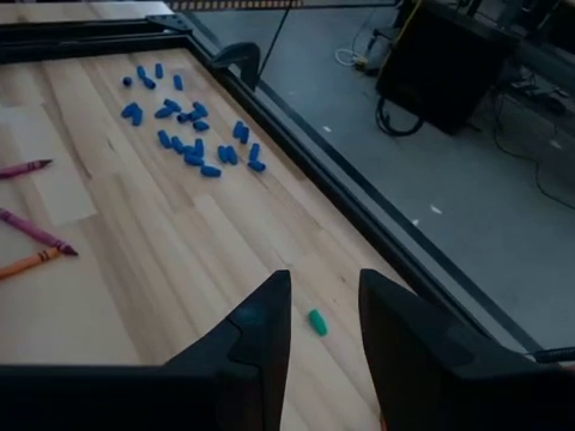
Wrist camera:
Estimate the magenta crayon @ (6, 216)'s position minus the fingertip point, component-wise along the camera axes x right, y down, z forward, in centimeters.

(-27.7, -1.9, 25.7)

